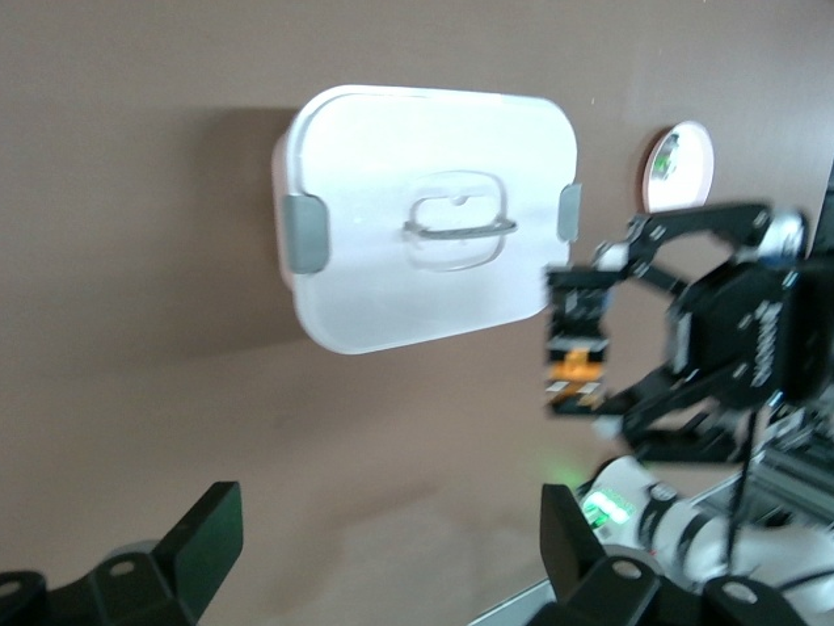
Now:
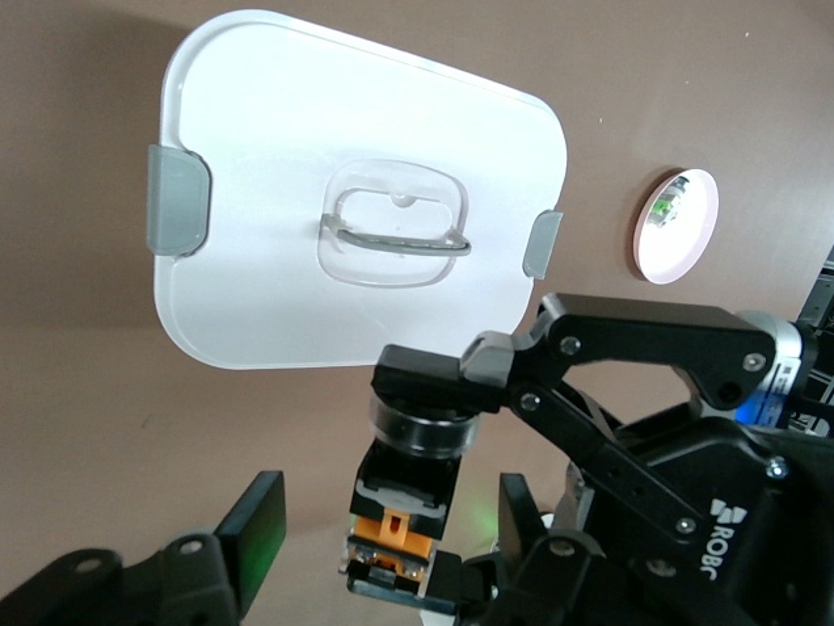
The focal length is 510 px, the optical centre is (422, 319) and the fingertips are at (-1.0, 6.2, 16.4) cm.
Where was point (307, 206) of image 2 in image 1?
[393, 219]
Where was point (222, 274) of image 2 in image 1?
[343, 280]
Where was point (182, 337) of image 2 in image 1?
[322, 334]
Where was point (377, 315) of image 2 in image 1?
[454, 293]
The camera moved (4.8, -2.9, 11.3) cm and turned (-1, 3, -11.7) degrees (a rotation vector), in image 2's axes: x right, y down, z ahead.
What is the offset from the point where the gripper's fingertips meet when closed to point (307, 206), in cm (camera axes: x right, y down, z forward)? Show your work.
Same point in image 1: (393, 219)
Lens distortion: small
Without the rotation = (393, 219) rotated by (1, -3, 11.7) degrees = (388, 203)
Disparity in x = 388 − 307 = 81 px
Pixels from centre = 388 − 422 = -34 px
Depth = (focal length × move right − pixels from centre × move ahead) / disparity = (510 × 4.8 − (-34) × 11.3) / 81 = (2448 − (-384.2)) / 81 = 2832.2 / 81 = 35.0 cm
Right of the camera = (x − centre x) × depth / focal length = (307 − 422) × 35.0 / 510 = -7.9 cm
Down from the camera = (y − centre y) × depth / focal length = (206 − 319) × 35.0 / 510 = -7.8 cm
From the fingertips = (right, down, depth) − fingertips = (-7.9, -7.8, 35.0) − (-1.0, 6.2, 16.4) = (-6.9, -14.0, 18.6) cm
Between the fingers? no
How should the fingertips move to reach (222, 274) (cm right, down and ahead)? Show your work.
Same point in image 1: (343, 280)
Lens distortion: small
Without the rotation = (343, 280) rotated by (1, -3, 11.7) degrees = (326, 253)
Disparity in x = 326 − 222 = 104 px
Pixels from centre = 326 − 422 = -96 px
Depth = (focal length × move right − pixels from centre × move ahead) / disparity = (510 × 4.8 − (-96) × 11.3) / 104 = (2448 − (-1084.8)) / 104 = 3532.8 / 104 = 34.0 cm
Right of the camera = (x − centre x) × depth / focal length = (222 − 422) × 34.0 / 510 = -13.3 cm
Down from the camera = (y − centre y) × depth / focal length = (274 − 319) × 34.0 / 510 = -3.0 cm
From the fingertips = (right, down, depth) − fingertips = (-13.3, -3.0, 34.0) − (-1.0, 6.2, 16.4) = (-12.3, -9.2, 17.6) cm
Between the fingers? no
